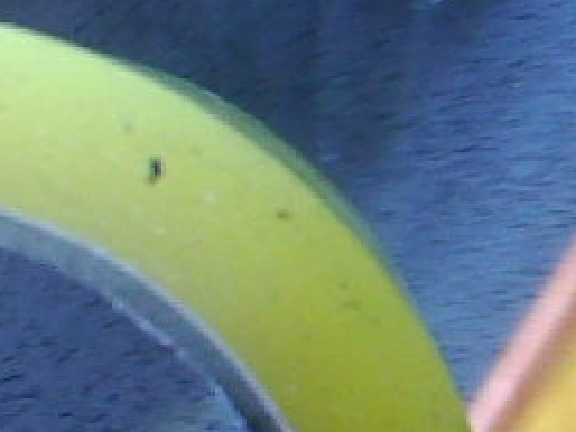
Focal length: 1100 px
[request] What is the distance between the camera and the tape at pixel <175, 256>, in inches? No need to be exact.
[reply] about 3 inches
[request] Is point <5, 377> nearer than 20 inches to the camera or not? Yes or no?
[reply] yes
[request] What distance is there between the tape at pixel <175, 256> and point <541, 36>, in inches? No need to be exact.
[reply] about 11 inches
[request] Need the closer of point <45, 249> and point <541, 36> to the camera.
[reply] point <45, 249>
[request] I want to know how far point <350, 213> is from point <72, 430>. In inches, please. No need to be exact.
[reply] about 10 inches
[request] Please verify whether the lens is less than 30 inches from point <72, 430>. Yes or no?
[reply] yes
